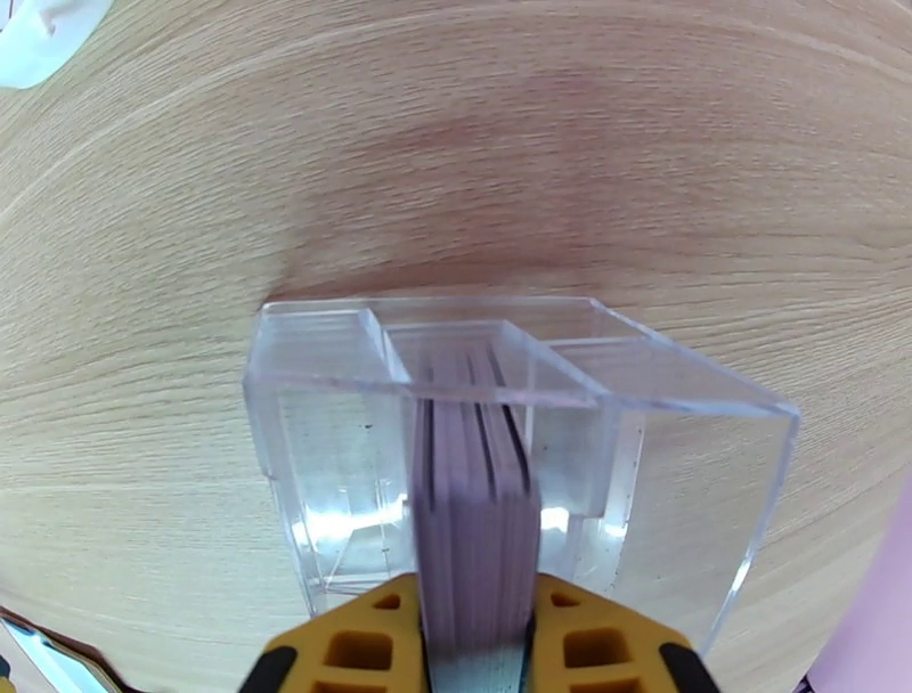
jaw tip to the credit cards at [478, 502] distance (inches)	1.7
